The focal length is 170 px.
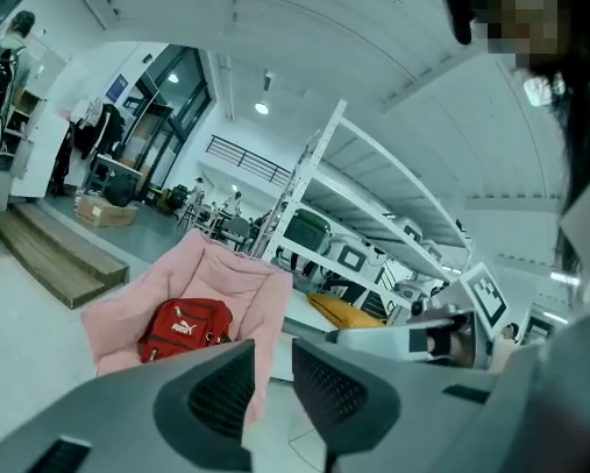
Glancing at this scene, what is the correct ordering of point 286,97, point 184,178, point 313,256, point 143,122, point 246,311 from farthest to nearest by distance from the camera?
point 184,178 → point 286,97 → point 143,122 → point 313,256 → point 246,311

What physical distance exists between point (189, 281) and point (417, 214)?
199.3 cm

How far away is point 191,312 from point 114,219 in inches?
78.65

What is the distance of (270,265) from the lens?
2.994ft

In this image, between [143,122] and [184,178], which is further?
[184,178]

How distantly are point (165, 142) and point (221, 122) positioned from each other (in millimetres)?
2499

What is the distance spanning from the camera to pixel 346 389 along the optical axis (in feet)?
0.201

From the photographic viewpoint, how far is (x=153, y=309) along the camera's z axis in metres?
0.496

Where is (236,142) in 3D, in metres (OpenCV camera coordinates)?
(-2.019, -3.451, 5.794)

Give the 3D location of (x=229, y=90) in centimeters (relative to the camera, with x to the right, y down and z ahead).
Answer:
(-182.1, -453.5, 433.1)

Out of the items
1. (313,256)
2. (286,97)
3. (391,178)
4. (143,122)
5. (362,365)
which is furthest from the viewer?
(286,97)

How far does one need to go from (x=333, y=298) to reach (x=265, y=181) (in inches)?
220.46

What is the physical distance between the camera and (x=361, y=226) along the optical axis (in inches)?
59.60

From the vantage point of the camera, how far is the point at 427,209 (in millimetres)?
1413

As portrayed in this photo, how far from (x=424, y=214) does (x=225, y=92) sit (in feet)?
20.457

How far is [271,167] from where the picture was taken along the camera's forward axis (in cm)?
620.8

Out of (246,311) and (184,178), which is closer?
(246,311)

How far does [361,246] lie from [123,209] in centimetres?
265.5

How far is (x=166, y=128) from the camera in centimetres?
368.7

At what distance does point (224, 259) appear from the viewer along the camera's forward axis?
83.1 centimetres

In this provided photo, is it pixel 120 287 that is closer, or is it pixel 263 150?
pixel 120 287

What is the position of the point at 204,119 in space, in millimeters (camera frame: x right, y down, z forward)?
(-2879, -3993, 4837)

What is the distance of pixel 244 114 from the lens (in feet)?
18.515
